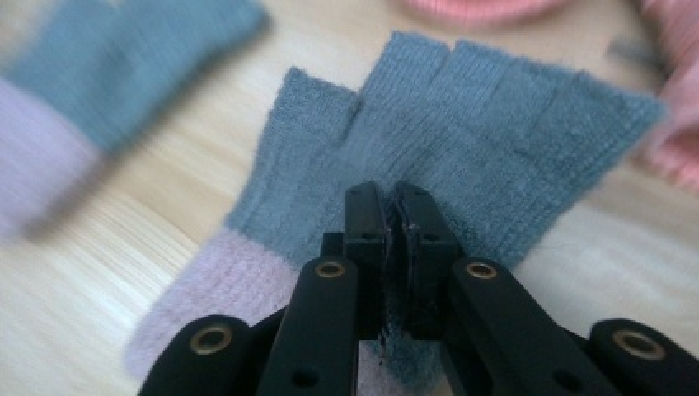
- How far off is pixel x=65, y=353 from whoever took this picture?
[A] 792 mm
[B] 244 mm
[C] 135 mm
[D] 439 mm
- [C] 135 mm
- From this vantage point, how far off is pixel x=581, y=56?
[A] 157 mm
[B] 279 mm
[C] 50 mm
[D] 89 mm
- [A] 157 mm
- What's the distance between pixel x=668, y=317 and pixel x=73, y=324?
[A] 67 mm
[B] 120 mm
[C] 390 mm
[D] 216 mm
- [D] 216 mm
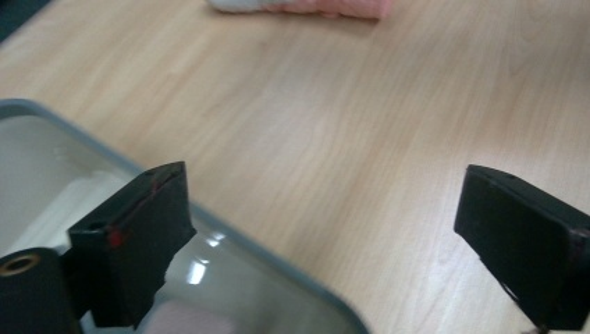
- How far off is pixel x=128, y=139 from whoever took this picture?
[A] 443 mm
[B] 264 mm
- [B] 264 mm
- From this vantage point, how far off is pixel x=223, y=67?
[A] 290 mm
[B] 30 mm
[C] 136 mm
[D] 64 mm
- [A] 290 mm
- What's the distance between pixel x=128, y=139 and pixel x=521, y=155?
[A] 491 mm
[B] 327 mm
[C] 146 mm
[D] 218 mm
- [B] 327 mm
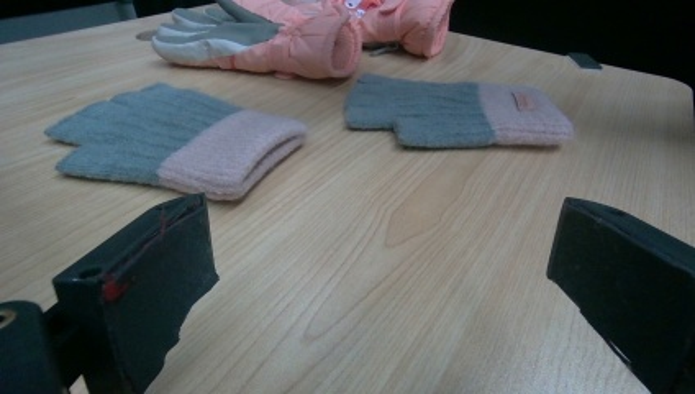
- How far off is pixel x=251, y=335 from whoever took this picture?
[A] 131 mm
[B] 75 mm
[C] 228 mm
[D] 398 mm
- [A] 131 mm
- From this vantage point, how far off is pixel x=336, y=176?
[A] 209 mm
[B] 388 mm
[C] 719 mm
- [A] 209 mm
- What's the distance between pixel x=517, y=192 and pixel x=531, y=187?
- 12 mm.
